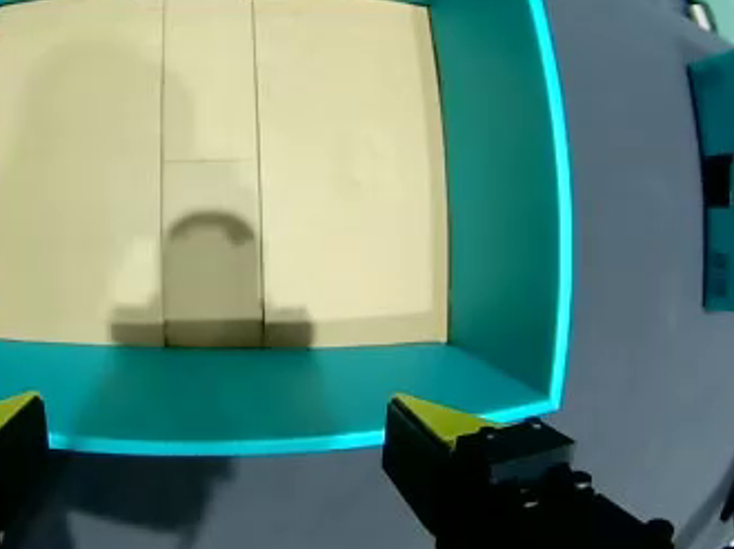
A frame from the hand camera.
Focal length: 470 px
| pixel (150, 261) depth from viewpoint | 298 millimeters. |
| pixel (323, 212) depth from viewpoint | 332 millimeters. |
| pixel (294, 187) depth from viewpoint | 324 millimeters. |
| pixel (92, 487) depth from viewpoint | 302 millimeters. |
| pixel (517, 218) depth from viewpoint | 274 millimeters. |
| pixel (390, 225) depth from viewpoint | 348 millimeters. |
